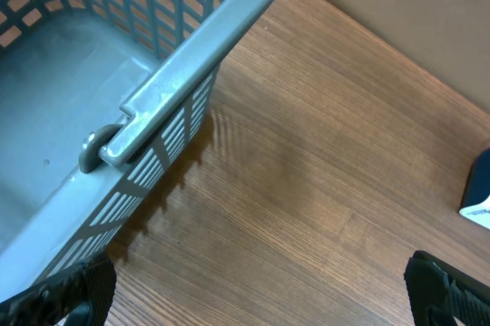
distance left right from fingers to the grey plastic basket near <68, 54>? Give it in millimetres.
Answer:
From here, 240 mm to the left.
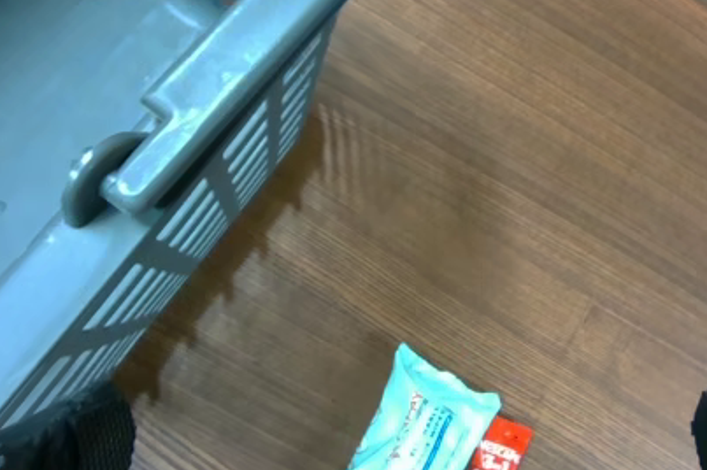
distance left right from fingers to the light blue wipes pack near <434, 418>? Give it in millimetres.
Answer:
From here, 11 mm to the right.
